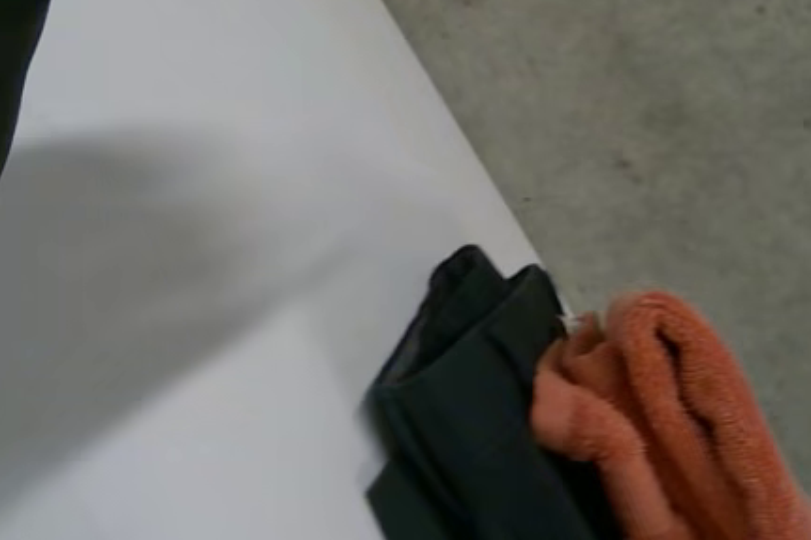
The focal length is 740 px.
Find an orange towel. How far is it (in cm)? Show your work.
Position in the image: (700, 473)
Opposite edges: (626, 537), (774, 444)
Span in the image = sqrt((774 - 626)^2 + (537 - 444)^2) = 175 px
Physical span ≈ 6.3 cm
Depth = focal length * physical span / span in the image = 740 * 6.3 / 175 = 26.6 cm
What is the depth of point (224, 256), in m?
0.274
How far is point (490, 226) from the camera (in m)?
0.600
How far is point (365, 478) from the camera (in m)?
0.276
